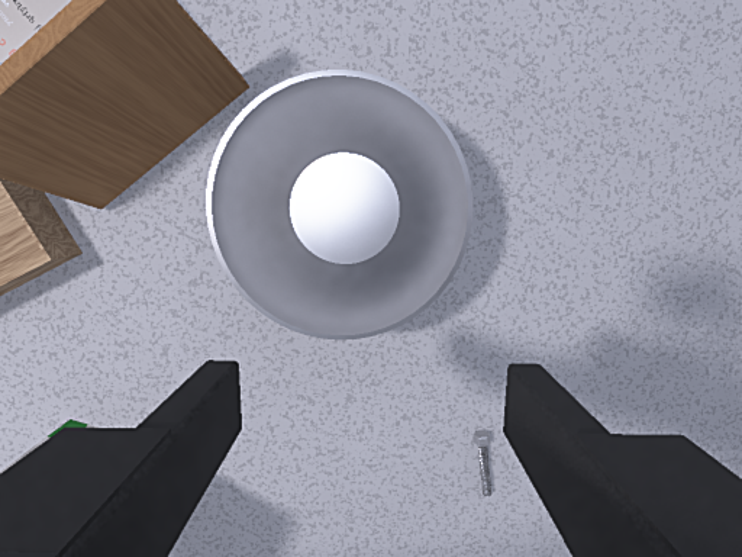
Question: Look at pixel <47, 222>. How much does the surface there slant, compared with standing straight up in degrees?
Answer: 0

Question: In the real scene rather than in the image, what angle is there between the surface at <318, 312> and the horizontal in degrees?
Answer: 65

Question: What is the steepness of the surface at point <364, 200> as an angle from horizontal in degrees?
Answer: 0

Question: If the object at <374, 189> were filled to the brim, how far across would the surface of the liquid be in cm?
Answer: 12

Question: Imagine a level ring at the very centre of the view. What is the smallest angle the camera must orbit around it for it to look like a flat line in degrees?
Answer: 79

